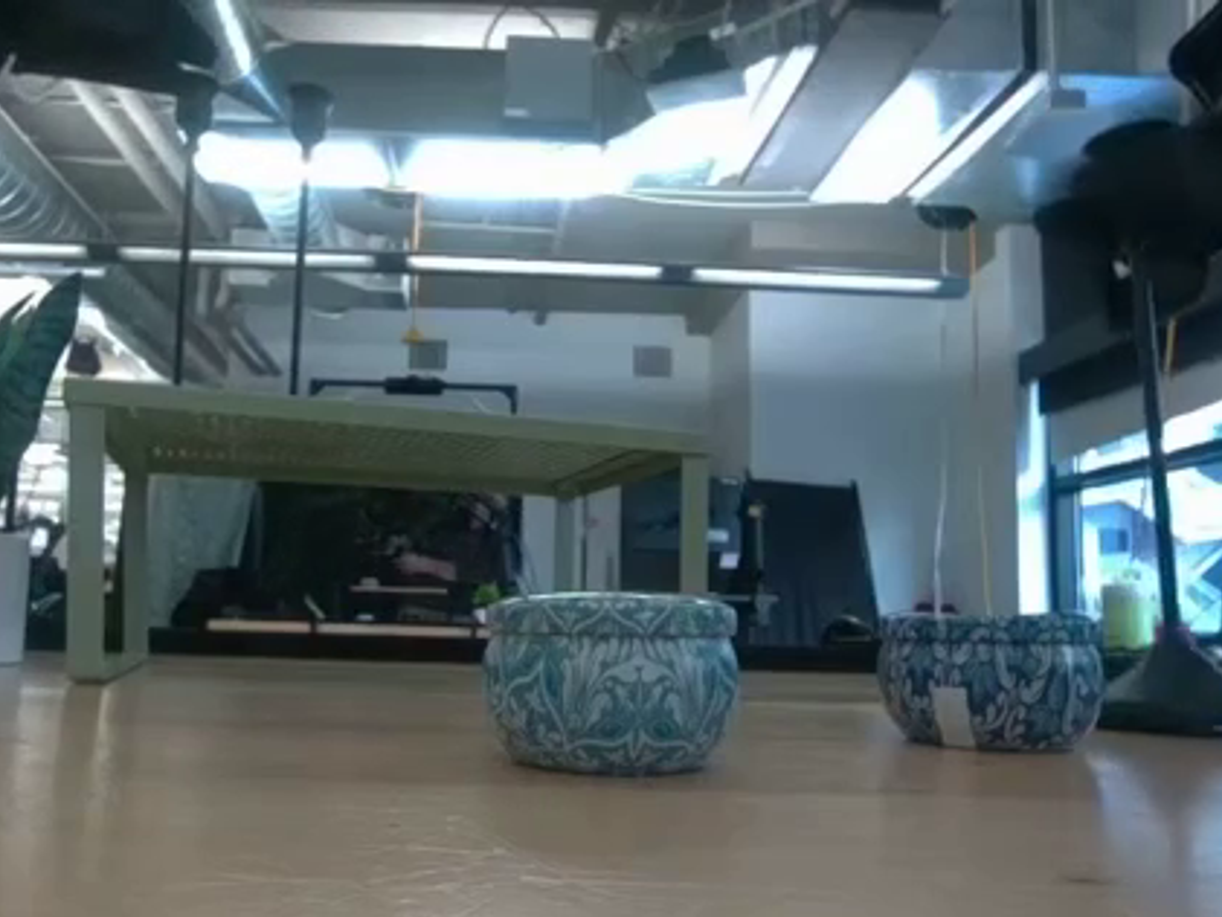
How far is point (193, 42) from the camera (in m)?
0.414
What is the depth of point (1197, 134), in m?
0.359
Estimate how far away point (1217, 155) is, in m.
0.359
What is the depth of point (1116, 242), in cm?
39.2
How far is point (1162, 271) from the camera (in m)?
0.402
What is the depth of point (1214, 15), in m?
0.398
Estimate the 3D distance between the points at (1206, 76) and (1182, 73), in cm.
1.0
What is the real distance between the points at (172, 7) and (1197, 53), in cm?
44.1
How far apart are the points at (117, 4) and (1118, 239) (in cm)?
42.5
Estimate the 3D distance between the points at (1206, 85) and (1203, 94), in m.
0.004
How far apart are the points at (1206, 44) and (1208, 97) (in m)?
0.022
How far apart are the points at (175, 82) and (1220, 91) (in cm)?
47.0
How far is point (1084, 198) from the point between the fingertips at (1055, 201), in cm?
1.5
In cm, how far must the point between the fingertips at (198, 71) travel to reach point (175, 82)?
2.2
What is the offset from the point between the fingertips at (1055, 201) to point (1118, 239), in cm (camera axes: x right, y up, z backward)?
3.3, -1.2, -1.1
